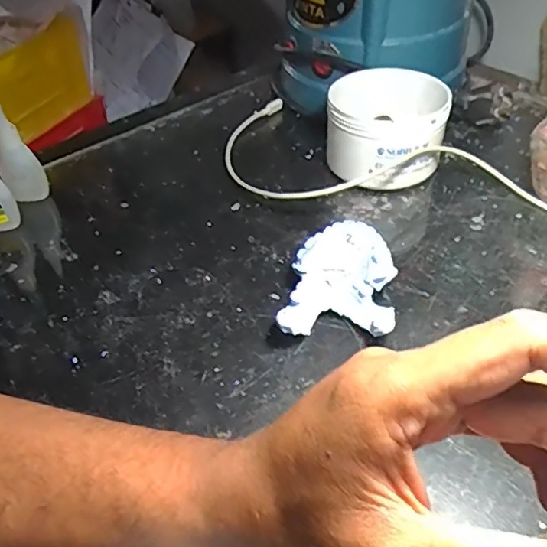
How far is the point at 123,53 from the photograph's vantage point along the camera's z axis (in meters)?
0.777

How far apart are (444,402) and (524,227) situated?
0.975ft

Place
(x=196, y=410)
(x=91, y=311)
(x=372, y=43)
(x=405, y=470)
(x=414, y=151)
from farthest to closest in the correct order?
(x=372, y=43) > (x=414, y=151) > (x=91, y=311) > (x=196, y=410) > (x=405, y=470)

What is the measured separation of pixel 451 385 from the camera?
161mm

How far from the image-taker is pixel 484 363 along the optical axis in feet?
0.526

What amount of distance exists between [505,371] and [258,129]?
1.380 ft

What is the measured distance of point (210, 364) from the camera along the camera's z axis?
13.17 inches

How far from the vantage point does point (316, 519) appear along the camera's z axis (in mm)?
171

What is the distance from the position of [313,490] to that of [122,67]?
72.5 cm

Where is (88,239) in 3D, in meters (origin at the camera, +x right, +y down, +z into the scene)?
(-0.143, -0.026, 0.429)

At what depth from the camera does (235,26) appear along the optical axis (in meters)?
0.939

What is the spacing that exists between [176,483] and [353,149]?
1.015 feet

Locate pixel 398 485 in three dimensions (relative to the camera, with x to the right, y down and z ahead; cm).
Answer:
(3.7, 6.3, 16.8)

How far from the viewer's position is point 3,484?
21.4 centimetres

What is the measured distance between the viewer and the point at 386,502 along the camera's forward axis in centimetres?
16.7

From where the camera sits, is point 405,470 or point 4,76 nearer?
point 405,470

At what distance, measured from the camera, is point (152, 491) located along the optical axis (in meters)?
0.205

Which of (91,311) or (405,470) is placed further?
(91,311)

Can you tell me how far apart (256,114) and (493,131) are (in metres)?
0.214

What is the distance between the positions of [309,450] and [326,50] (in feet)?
1.344

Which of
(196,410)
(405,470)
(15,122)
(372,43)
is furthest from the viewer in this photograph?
(15,122)

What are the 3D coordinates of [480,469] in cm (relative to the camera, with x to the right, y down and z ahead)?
(10.3, 9.8, 28.7)

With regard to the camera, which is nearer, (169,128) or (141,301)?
(141,301)
